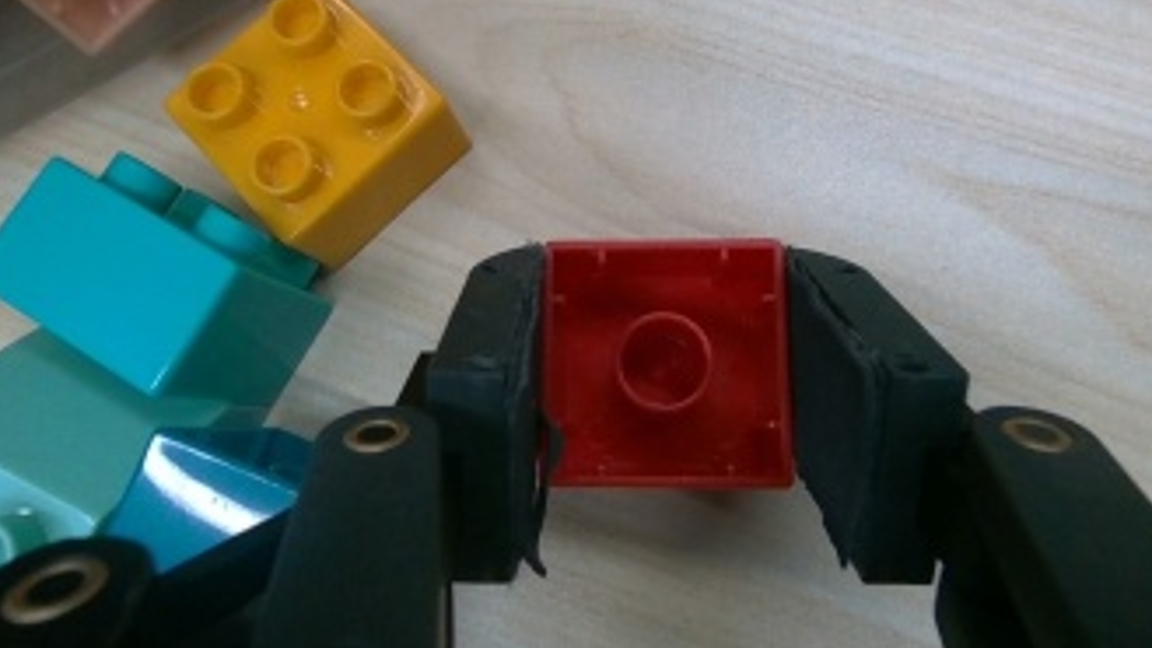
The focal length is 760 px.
(1) Going by the picture, should the teal plastic brick at (134,288) be shifted right or left to make it more off-centre?
Solution: left
(2) In pixel coordinates with the origin at the top-left and y increasing downward, which has the larger y value: the small red square plastic brick at (663,366) or the yellow four-stud plastic brick at (316,110)?
Solution: the small red square plastic brick
(3) Sweeping the small red square plastic brick at (663,366) farther from the teal plastic brick at (134,288): fingers go on which side of the small red square plastic brick at (663,366), left or right, in the camera view?
Solution: left
(4) From the viewpoint of someone facing the lens, which side is the small glossy blue brick at (215,481) on when compared to the small red square plastic brick at (663,366), right or left?
Solution: right
